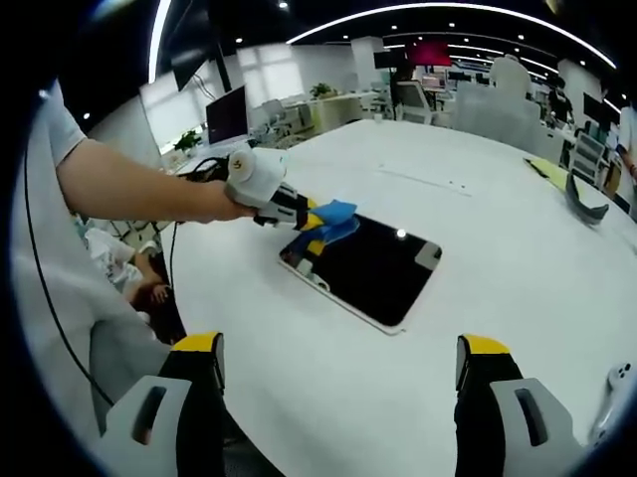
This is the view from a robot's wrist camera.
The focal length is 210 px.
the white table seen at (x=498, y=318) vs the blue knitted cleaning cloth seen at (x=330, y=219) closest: the white table
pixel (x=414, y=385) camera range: 17.0 centimeters
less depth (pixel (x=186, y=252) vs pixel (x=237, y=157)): pixel (x=237, y=157)
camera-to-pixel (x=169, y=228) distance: 56.3 centimeters
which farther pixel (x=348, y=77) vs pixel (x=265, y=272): pixel (x=348, y=77)
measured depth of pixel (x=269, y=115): 368.9 centimeters
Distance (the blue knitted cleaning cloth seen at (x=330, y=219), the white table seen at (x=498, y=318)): 30.4 centimeters
